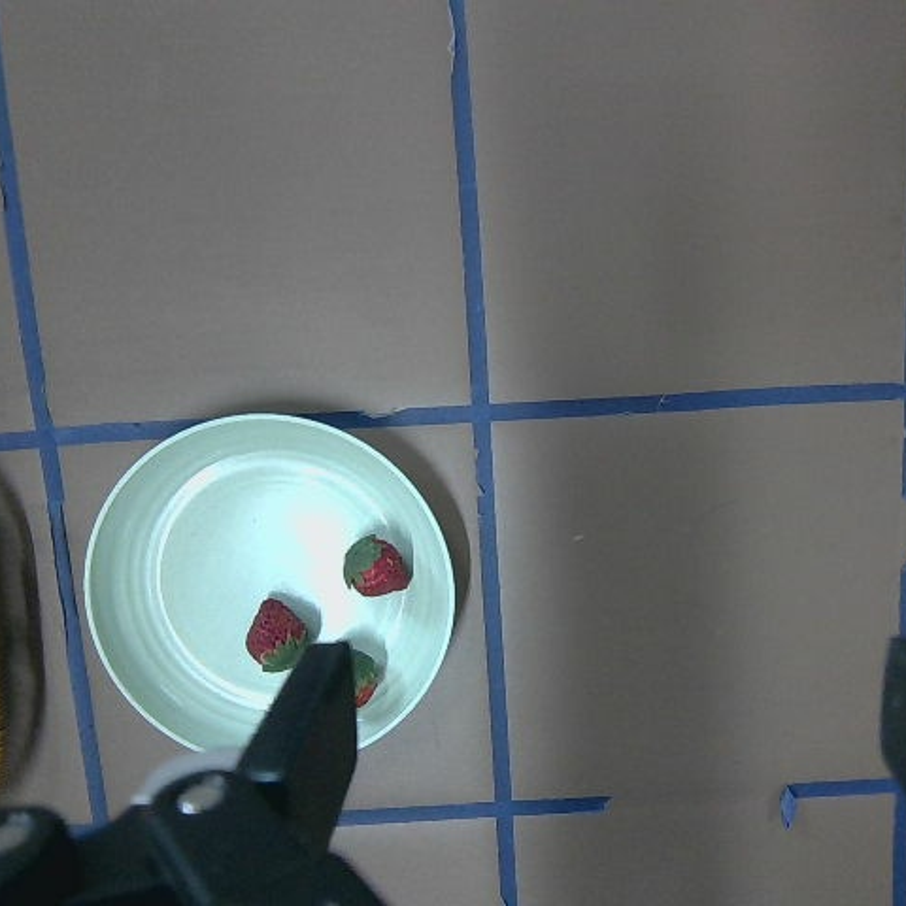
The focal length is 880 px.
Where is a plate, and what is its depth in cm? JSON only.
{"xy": [180, 548], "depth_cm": 48.5}
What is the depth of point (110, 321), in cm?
47.1
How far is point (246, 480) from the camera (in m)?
0.48
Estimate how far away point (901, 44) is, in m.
0.46
